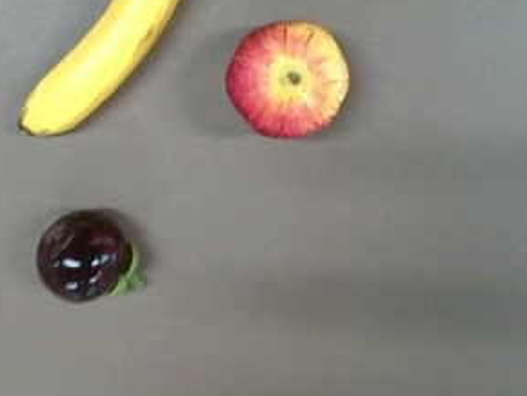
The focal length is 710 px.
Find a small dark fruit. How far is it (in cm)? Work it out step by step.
Location: (86, 257)
Edge pixels: (39, 267), (128, 243)
Size in pixels = √((128 − 39)² + (267 − 243)²) = 92 px
Actual size ≈ 5.9 cm
Depth = focal length × actual size / size in pixels = 710 × 5.9 / 92 = 45.5 cm
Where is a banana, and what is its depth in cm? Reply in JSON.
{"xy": [142, 6], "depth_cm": 42.0}
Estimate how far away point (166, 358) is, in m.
0.515
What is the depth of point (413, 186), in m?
0.474
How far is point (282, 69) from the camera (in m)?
0.399
